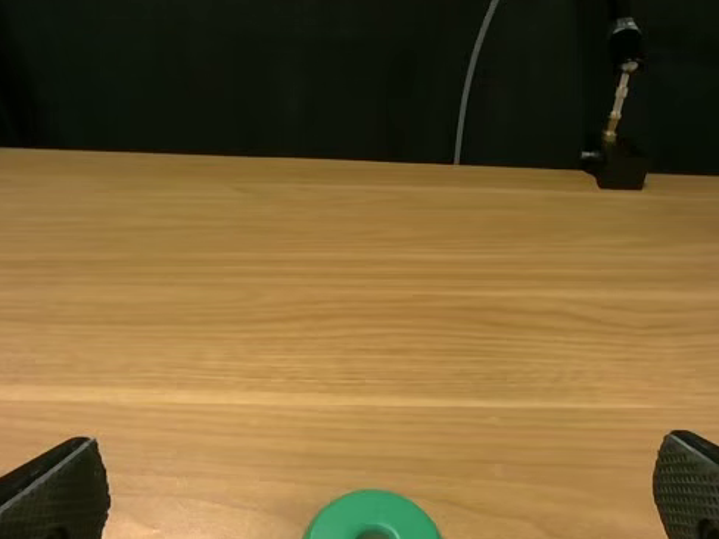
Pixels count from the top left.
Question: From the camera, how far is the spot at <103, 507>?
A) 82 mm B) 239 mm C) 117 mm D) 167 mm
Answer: A

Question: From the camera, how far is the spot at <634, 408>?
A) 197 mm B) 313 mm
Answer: B

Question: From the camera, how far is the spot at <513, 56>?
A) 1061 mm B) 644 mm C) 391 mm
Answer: B

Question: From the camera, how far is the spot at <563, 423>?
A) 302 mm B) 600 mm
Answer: A

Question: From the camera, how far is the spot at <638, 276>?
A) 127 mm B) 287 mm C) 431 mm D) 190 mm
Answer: C

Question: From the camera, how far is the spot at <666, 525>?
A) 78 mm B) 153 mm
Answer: A

